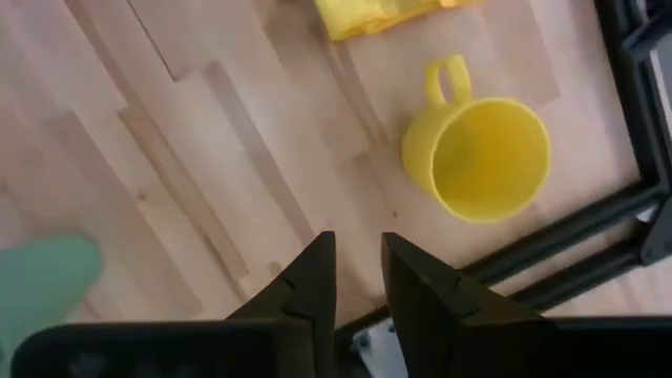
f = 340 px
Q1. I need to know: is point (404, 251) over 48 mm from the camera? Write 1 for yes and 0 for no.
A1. 1

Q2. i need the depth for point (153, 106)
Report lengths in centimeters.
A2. 29.2 cm

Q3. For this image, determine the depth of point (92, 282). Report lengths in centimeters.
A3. 30.0 cm

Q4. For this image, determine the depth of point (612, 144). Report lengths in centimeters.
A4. 32.7 cm

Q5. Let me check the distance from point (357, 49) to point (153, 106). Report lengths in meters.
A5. 0.182 m

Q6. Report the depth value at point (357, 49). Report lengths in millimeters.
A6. 295 mm

